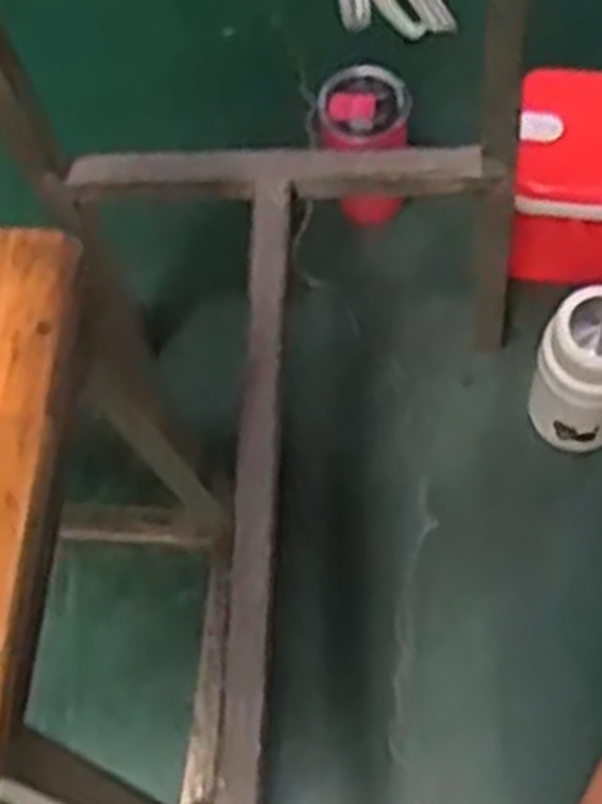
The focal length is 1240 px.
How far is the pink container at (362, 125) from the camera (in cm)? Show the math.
Opposite edges: (368, 63), (355, 224)
Actual size: about 17.1 cm
Apparent size = sqrt((368 - 355)^2 + (224 - 63)^2) = 162 px
Distance = focal length * actual size / apparent size = 1240 * 17.1 / 162 = 130.9 cm
